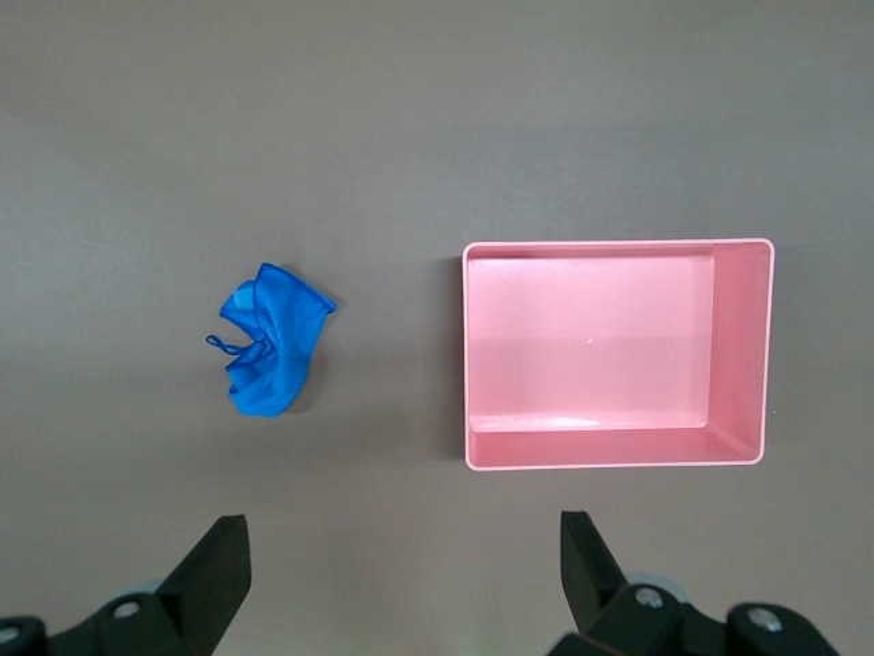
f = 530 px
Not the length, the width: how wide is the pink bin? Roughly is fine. Approx. 13 in
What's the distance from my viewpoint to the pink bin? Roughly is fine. Approx. 25 in
